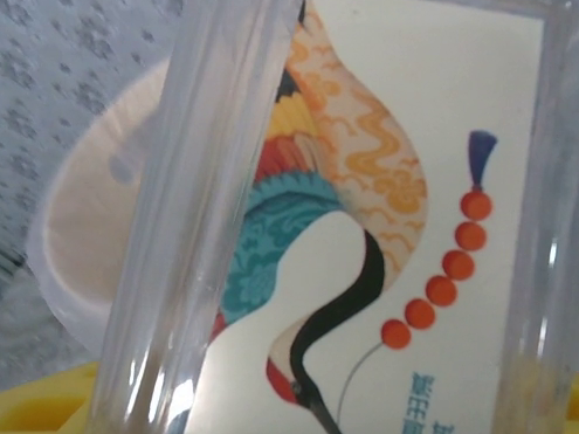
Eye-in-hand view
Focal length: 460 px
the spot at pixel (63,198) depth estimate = 30.5 centimetres
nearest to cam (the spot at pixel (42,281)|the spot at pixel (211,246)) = the spot at pixel (211,246)
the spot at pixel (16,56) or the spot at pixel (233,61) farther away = the spot at pixel (16,56)
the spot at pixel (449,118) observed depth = 6.1 centimetres
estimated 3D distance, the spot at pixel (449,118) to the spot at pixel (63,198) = 30.0 centimetres
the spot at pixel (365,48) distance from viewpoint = 6.2 centimetres
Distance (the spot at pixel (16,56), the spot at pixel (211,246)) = 57.7 centimetres
